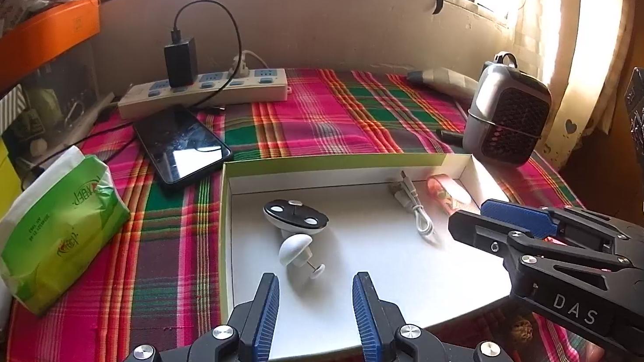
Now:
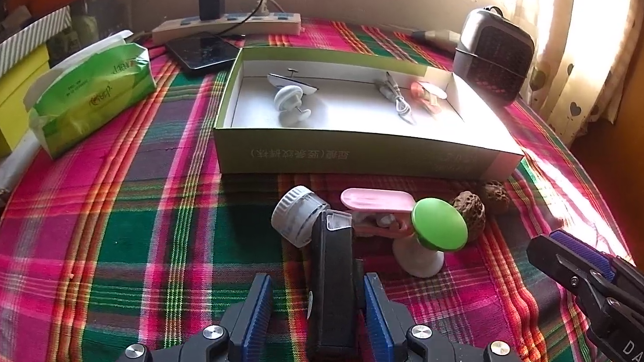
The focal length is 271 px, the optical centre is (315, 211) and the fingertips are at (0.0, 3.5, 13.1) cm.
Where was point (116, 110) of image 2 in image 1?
[90, 257]
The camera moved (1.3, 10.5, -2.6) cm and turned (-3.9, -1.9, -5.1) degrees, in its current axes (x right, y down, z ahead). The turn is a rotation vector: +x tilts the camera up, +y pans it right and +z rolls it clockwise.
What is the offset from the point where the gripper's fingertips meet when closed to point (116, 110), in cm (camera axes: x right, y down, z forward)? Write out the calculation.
Same point in image 1: (90, 257)
Lens distortion: too large to triangulate
Estimated depth ≈ 19.1 cm
Right of the camera ≈ -18.7 cm
Down from the camera ≈ -9.5 cm
From the fingertips = (right, down, depth) - fingertips = (-18.7, -9.5, 19.1) - (0.0, 3.5, 13.1) = (-18.7, -13.0, 6.0) cm
Is that point where the fingertips would close? no
